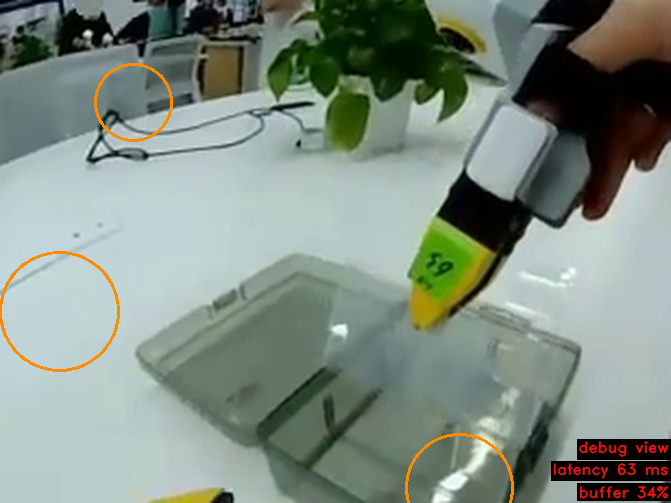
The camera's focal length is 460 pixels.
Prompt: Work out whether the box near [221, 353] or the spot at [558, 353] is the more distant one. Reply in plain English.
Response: Farther: the box near [221, 353]

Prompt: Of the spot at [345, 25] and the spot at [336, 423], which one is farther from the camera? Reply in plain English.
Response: The spot at [345, 25] is further away.

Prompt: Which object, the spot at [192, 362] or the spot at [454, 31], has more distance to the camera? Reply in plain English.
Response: The spot at [192, 362] is the more distant one.

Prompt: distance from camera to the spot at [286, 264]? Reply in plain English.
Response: The spot at [286, 264] sits about 36.5 centimeters away.

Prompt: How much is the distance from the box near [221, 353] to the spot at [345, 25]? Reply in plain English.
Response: Around 54.9 centimeters, point to point.

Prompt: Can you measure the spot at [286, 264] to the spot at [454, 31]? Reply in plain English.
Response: About 22.4 centimeters.

